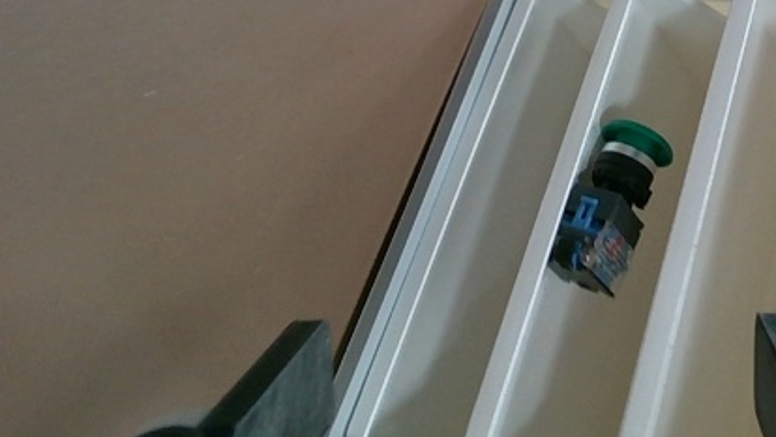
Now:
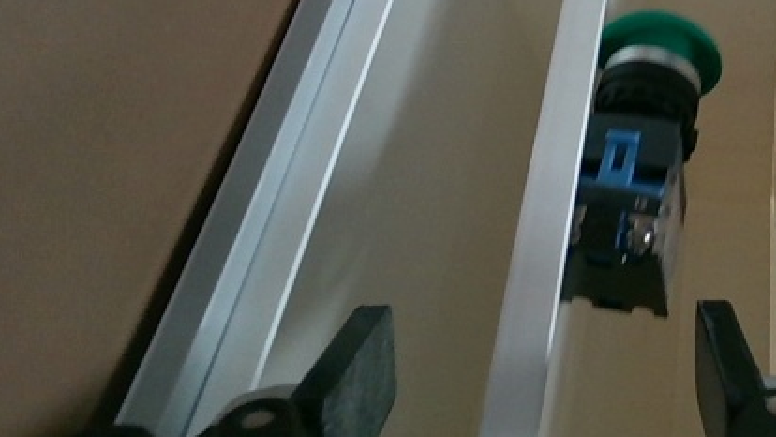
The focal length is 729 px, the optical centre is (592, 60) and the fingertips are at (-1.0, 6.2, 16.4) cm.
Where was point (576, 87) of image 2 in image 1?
[568, 167]
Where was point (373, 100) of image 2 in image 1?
[491, 147]
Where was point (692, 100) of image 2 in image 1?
[644, 175]
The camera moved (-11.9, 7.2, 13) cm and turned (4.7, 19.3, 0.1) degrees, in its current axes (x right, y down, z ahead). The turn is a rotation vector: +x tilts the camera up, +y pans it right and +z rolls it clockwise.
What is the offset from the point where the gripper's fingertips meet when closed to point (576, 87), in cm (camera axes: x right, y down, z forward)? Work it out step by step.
Match in image 1: (568, 167)
Lens distortion: small
Without the rotation = (568, 167) rotated by (-4.7, -19.3, -0.1) degrees = (307, 240)
Disparity in x = 307 - 576 = -269 px
Pixels from centre = 307 - 592 = -285 px
Depth = (focal length * move right - pixels from centre * move ahead) / disparity = (729 * (-11.9) - (-285) * 13) / (-269) = (-8675.1 - (-3705)) / (-269) = -4970.1 / (-269) = 18.5 cm
Right of the camera = (x - centre x) * depth / focal length = (576 - 592) * 18.5 / 729 = -0.4 cm
Down from the camera = (y - centre y) * depth / focal length = (87 - 60) * 18.5 / 729 = 0.7 cm
Offset = (right, down, depth) - fingertips = (-0.4, 0.7, 18.5) - (-1.0, 6.2, 16.4) = (0.6, -5.5, 2.1) cm
Would closing now pinch that exact spot? no
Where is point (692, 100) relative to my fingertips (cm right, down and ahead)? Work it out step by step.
Match in image 1: (644, 175)
Lens distortion: small
Without the rotation = (644, 175) rotated by (-4.7, -19.3, -0.1) degrees = (393, 243)
Disparity in x = 393 - 692 = -299 px
Pixels from centre = 393 - 592 = -199 px
Depth = (focal length * move right - pixels from centre * move ahead) / disparity = (729 * (-11.9) - (-199) * 13) / (-299) = (-8675.1 - (-2587)) / (-299) = -6088.1 / (-299) = 20.4 cm
Right of the camera = (x - centre x) * depth / focal length = (692 - 592) * 20.4 / 729 = 2.8 cm
Down from the camera = (y - centre y) * depth / focal length = (100 - 60) * 20.4 / 729 = 1.1 cm
Offset = (right, down, depth) - fingertips = (2.8, 1.1, 20.4) - (-1.0, 6.2, 16.4) = (3.8, -5.1, 4.0) cm
Would closing now pinch that exact spot? no
